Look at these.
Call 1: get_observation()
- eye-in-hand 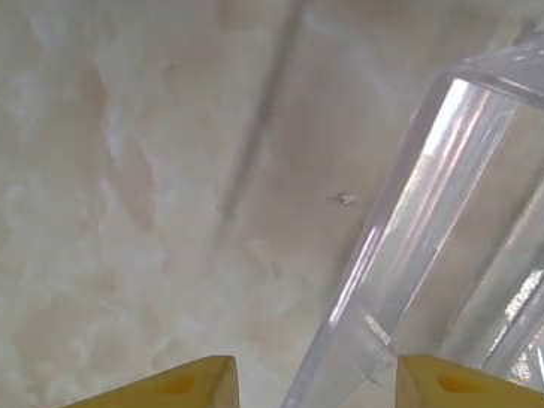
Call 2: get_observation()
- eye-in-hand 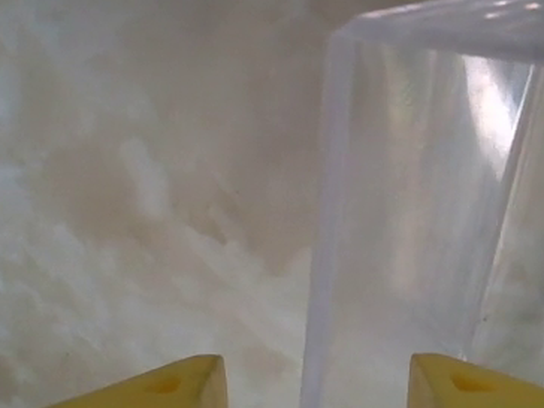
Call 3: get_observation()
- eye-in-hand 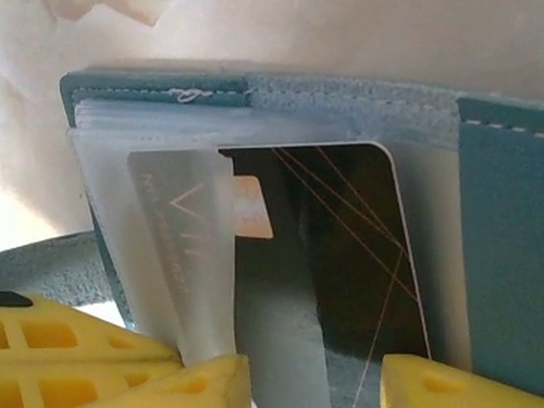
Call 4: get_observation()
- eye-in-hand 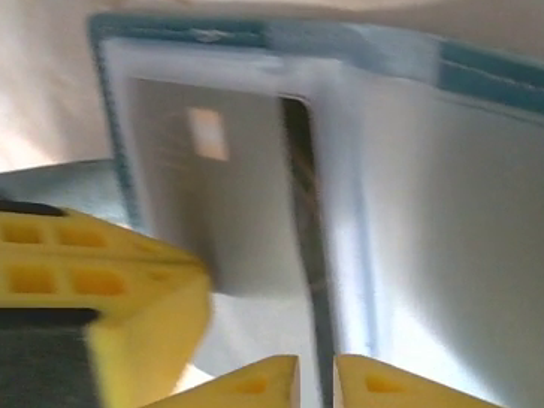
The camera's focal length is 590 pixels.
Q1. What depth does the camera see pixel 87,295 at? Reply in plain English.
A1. Looking through the camera, pixel 87,295 is about 11.2 cm away.

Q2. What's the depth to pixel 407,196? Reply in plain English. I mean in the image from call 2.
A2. The distance from the camera to pixel 407,196 comes out to 13.8 cm.

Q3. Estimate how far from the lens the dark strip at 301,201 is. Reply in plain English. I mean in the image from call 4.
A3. The camera is separated from the dark strip at 301,201 by 11.3 cm.

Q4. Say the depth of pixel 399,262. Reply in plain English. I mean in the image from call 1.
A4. The estimated depth of pixel 399,262 from the camera is 16.2 cm.

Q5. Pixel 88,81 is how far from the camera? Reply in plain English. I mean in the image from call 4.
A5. Looking through the camera, pixel 88,81 is about 16.6 cm away.

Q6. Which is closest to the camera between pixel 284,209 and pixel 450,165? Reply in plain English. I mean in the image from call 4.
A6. Between pixel 284,209 and pixel 450,165, the lens is nearest to pixel 450,165.

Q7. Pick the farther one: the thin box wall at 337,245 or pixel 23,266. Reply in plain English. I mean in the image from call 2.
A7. Of the two, the thin box wall at 337,245 and pixel 23,266, the farther is pixel 23,266.

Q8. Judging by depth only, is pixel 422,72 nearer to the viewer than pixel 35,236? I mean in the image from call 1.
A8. Yes

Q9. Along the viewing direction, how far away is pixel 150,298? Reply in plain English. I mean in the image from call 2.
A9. The depth at pixel 150,298 is 20.0 cm.

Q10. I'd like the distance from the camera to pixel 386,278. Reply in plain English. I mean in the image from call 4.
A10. The distance from the camera to pixel 386,278 comes out to 11.3 cm.

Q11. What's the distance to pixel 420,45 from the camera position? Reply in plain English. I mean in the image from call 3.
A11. From where the picture was taken, pixel 420,45 is about 7.8 cm away.

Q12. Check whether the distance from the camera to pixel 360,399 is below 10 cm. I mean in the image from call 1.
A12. No

